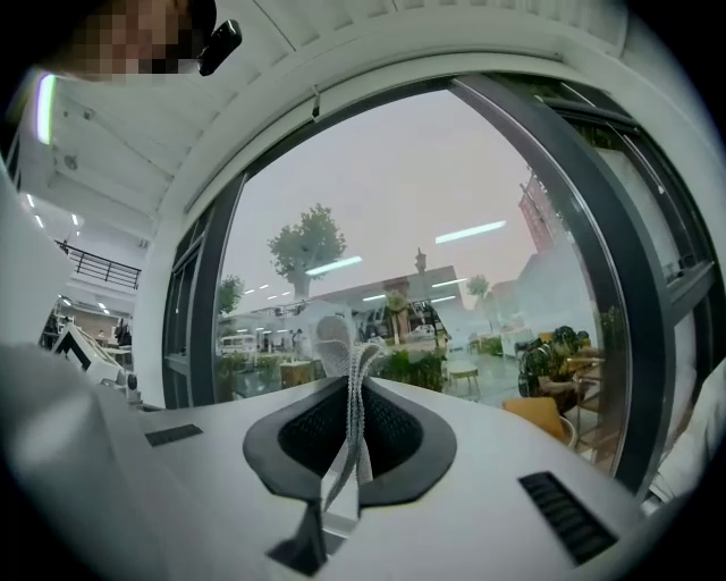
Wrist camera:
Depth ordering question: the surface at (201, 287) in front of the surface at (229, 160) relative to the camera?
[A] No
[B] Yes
B

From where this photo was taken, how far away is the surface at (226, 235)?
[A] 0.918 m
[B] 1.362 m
A

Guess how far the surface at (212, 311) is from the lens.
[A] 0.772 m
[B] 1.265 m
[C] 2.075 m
A

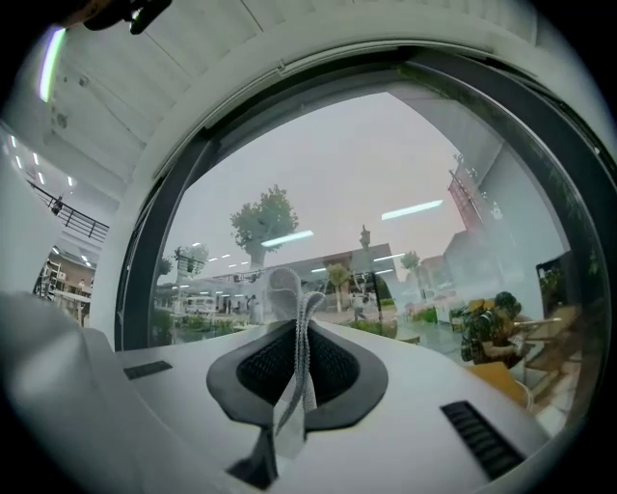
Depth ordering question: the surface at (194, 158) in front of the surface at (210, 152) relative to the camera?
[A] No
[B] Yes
B

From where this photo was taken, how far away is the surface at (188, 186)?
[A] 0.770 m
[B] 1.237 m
A

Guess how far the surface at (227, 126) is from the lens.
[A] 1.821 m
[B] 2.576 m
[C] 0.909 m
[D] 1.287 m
C

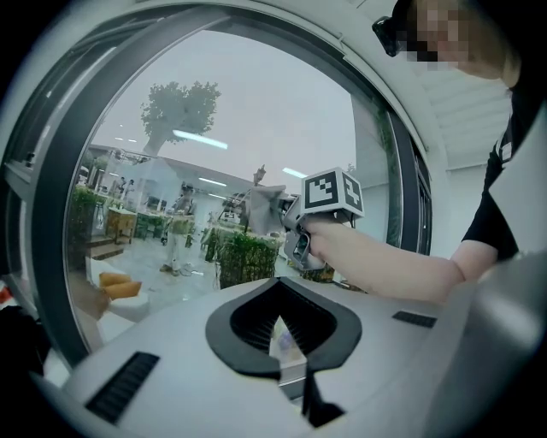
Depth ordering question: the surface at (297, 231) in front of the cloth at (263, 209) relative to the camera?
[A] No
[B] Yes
B

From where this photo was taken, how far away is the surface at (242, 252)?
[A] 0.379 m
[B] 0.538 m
B

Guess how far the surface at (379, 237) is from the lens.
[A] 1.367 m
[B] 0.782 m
B

